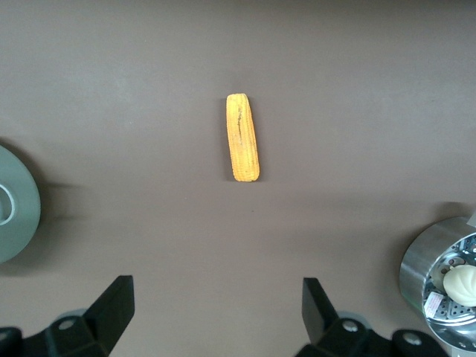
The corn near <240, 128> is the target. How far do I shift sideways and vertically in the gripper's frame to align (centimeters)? Right: 1.5 centimeters, then up: 10.8 centimeters
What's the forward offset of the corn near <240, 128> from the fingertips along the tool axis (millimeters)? 343 millimeters
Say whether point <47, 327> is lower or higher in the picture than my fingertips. Lower
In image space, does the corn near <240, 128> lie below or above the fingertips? Above
